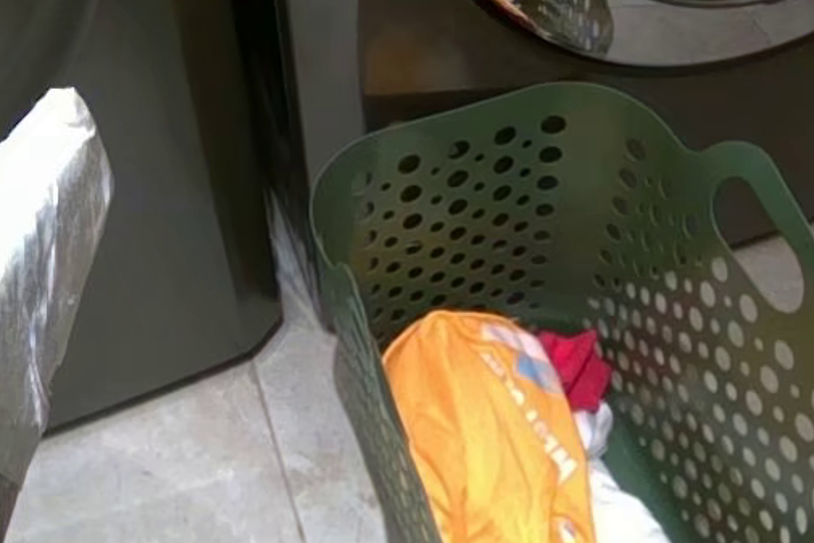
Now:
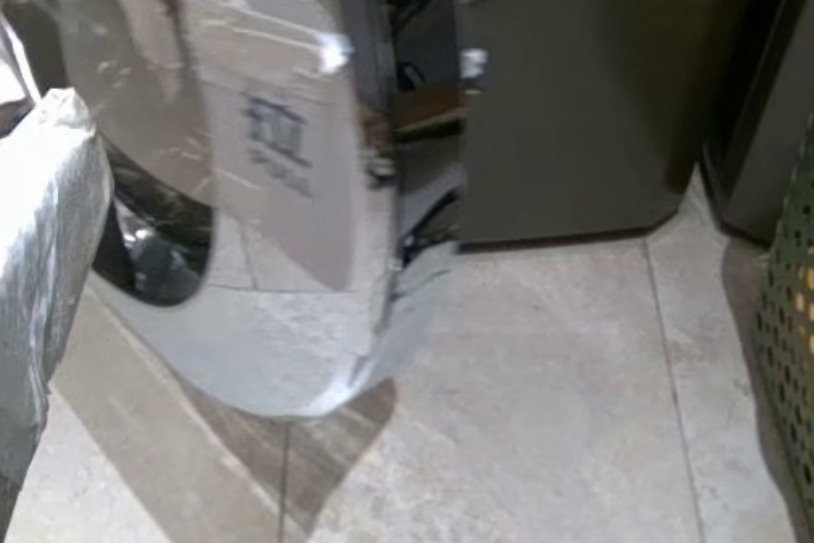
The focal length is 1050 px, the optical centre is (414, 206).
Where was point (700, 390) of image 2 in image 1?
[326, 516]
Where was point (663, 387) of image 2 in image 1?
[287, 523]
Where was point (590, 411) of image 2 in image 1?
out of view
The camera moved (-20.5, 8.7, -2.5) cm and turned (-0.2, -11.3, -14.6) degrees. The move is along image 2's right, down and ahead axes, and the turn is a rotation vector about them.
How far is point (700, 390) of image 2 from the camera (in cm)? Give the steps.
Match in image 1: (326, 516)
Lens distortion: small
Without the rotation = (326, 516) rotated by (0.2, 11.3, 14.6) degrees = (457, 505)
Parallax in x = 457 - 700 = -243 px
Pixels from centre = 457 - 414 = 43 px
Depth = (focal length * move right - pixels from centre * move ahead) / parallax = (1050 * (-20.5) - 43 * (-2.5)) / (-243) = (-21525 - (-107.5)) / (-243) = -21417.5 / (-243) = 88.1 cm
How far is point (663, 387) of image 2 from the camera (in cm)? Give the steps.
Match in image 1: (287, 523)
Lens distortion: small
Without the rotation = (287, 523) rotated by (0.2, 11.3, 14.6) degrees = (418, 500)
Parallax in x = 418 - 663 = -245 px
Pixels from centre = 418 - 414 = 4 px
Depth = (focal length * move right - pixels from centre * move ahead) / parallax = (1050 * (-20.5) - 4 * (-2.5)) / (-245) = (-21525 - (-10)) / (-245) = -21515 / (-245) = 87.8 cm
